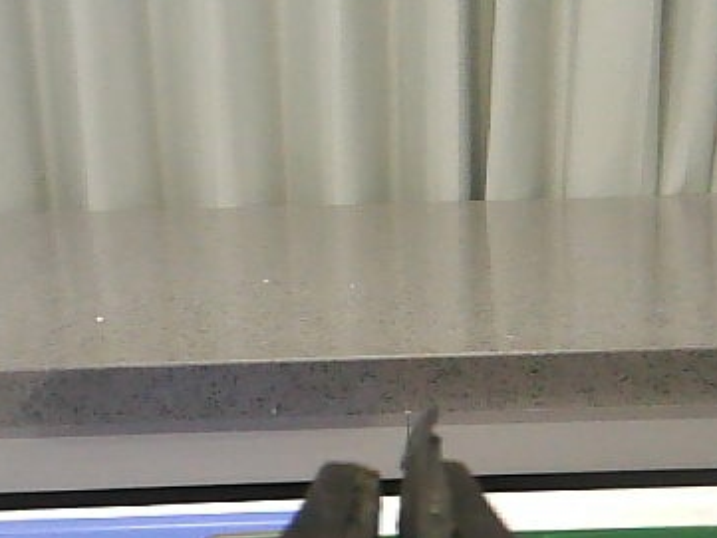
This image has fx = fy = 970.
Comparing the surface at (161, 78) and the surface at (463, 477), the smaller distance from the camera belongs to the surface at (463, 477).
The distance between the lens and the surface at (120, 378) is 0.621 m.
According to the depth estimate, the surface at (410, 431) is 0.624 m from the camera.
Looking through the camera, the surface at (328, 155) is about 1.176 m away.
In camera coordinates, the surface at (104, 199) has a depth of 1.214 m.
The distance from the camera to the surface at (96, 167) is 1.197 m.
